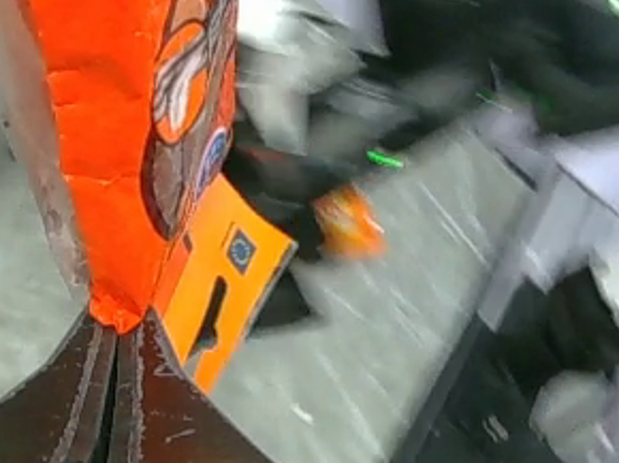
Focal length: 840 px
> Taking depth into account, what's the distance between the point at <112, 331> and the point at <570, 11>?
32.0cm.
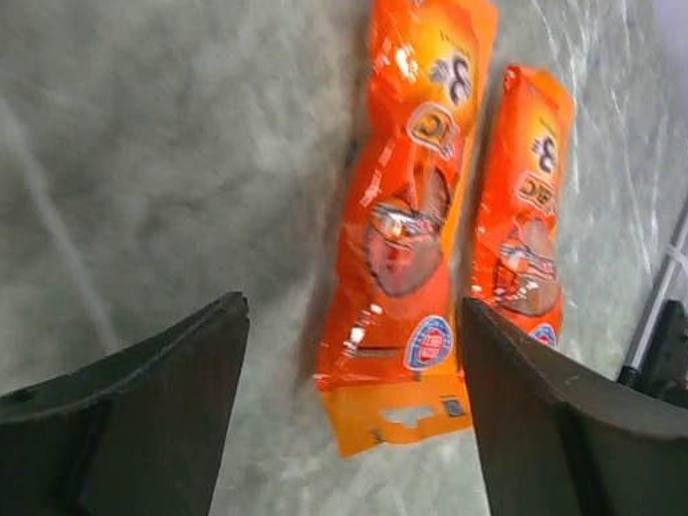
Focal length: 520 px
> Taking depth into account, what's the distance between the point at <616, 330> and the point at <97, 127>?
35.1cm.
